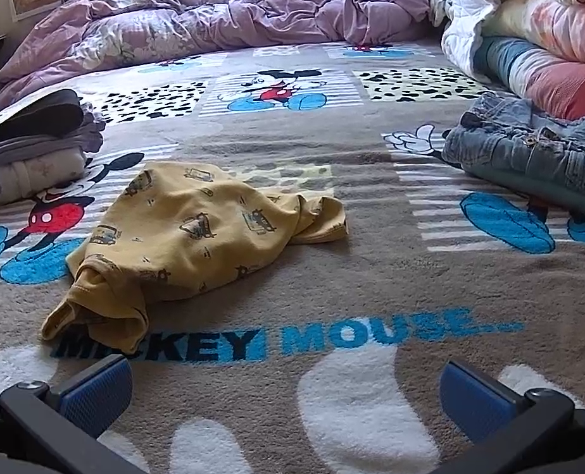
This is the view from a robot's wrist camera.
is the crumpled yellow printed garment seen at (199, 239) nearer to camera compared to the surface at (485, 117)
yes
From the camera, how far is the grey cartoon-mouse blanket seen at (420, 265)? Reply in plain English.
The distance from the camera to the grey cartoon-mouse blanket seen at (420, 265) is 41.5 cm.
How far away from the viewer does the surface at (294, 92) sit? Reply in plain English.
Along the camera's viewing axis, the surface at (294, 92) is 93.3 cm out.
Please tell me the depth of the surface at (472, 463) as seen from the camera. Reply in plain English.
The camera is separated from the surface at (472, 463) by 6.2 cm.
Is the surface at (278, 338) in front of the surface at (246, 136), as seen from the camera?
yes
